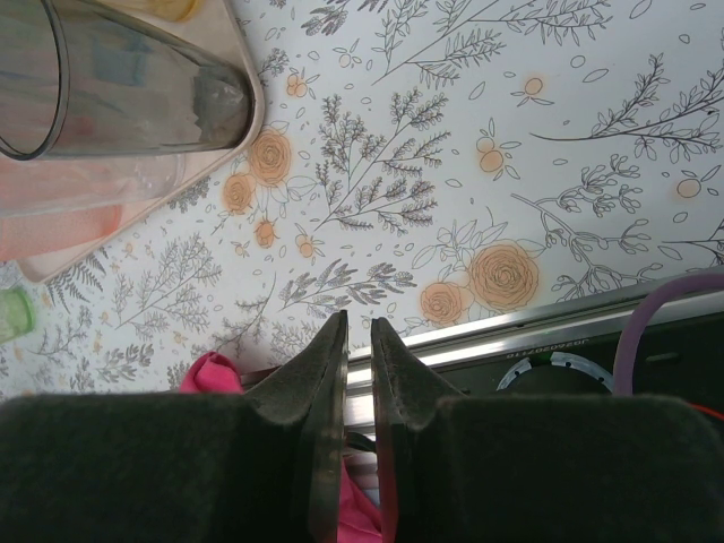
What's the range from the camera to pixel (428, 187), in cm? Maybe 26.7 centimeters.
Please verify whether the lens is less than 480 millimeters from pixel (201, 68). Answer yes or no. yes
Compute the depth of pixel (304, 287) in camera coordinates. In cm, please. 32.3 centimeters from the camera.
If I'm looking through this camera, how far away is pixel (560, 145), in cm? The camera is 23.0 centimeters from pixel (560, 145).
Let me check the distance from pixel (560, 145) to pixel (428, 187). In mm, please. My estimate is 75 millimeters.
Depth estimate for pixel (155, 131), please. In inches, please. About 9.6 inches from the camera.
